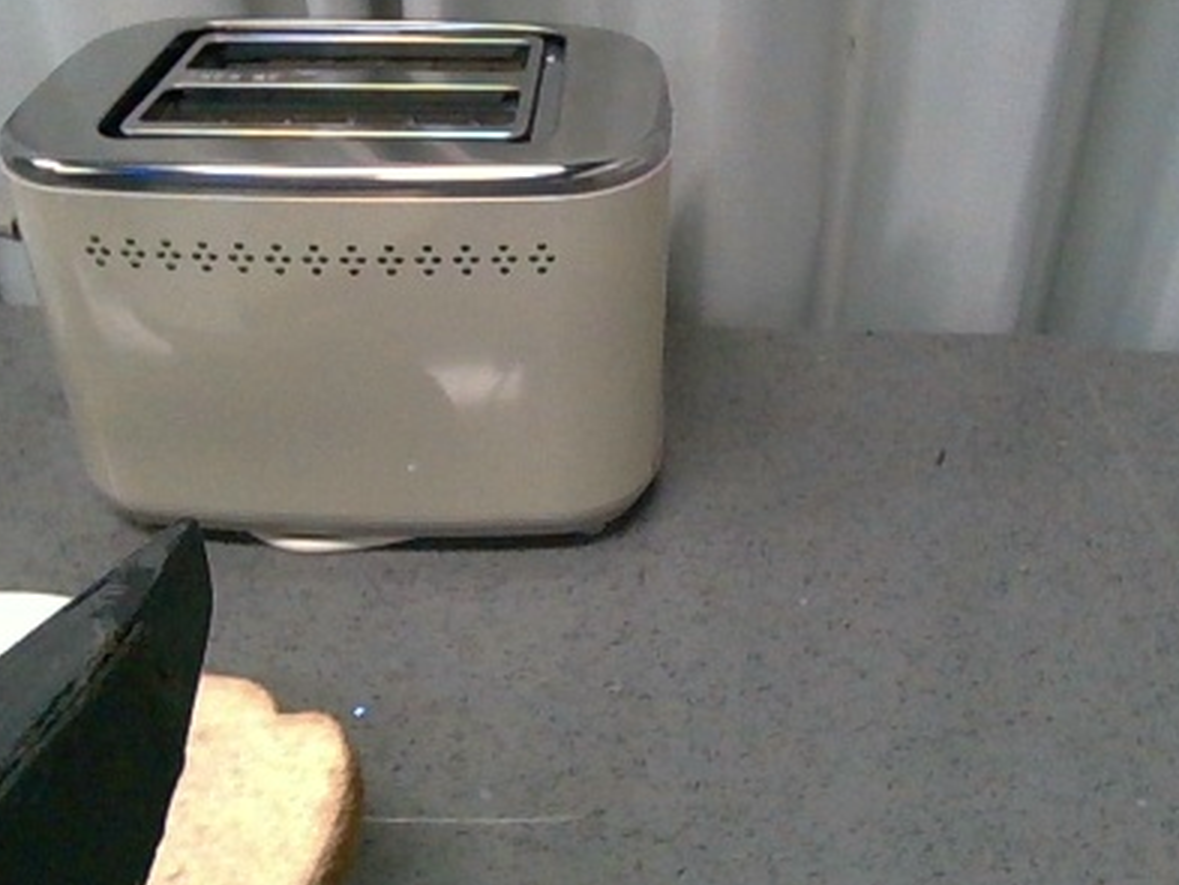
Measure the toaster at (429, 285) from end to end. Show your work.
Real size ≈ 23.5 cm
Edge pixels: (36, 280), (663, 288)
Apparent size = √((663 − 36)² + (288 − 280)²) = 627 px
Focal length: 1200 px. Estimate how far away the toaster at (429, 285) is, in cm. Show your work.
Distance from the camera = focal length × real size / apparent size = 1200 × 23.5 / 627 = 45.0 cm
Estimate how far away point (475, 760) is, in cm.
41.6
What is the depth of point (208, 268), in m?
0.43
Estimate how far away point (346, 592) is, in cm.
48.7
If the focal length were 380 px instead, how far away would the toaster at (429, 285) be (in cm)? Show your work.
Distance from the camera = focal length × real size / apparent size = 380 × 23.5 / 627 = 14.2 cm
